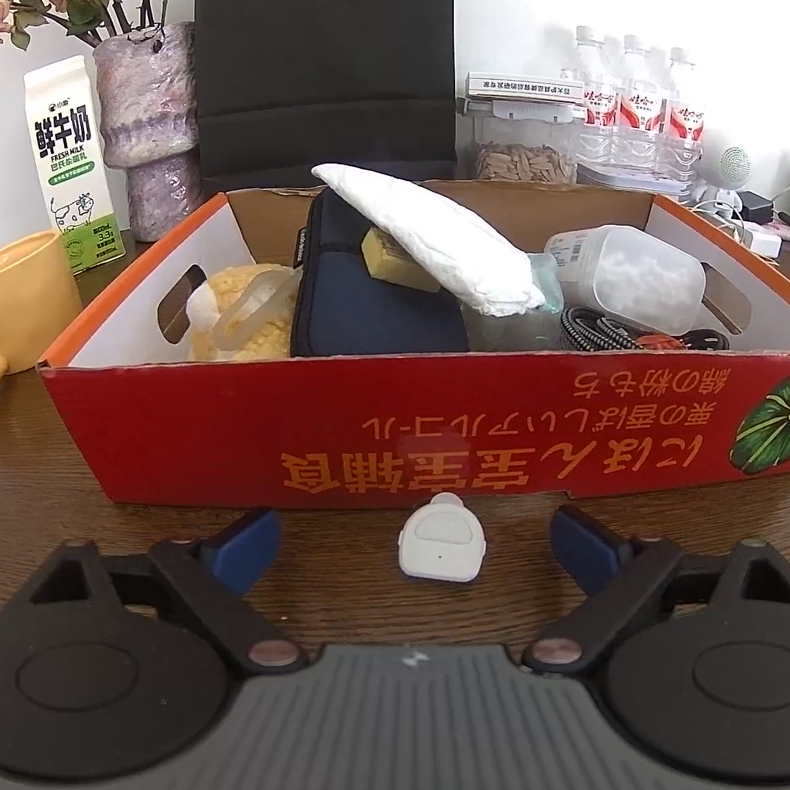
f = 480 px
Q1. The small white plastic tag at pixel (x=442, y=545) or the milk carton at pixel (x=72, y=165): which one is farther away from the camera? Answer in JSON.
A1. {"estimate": "milk carton"}

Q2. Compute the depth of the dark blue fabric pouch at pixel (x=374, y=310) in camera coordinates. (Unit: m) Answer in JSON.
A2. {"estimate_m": 0.170}

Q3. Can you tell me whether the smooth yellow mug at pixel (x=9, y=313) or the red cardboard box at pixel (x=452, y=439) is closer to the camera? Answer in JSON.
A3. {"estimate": "red cardboard box"}

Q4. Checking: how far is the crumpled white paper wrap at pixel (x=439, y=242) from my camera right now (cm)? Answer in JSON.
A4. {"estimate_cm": 17.2}

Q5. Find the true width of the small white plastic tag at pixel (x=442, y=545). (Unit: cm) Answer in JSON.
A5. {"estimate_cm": 2.8}

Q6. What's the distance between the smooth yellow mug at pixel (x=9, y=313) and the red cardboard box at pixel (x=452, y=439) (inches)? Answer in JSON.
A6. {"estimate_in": 12.0}

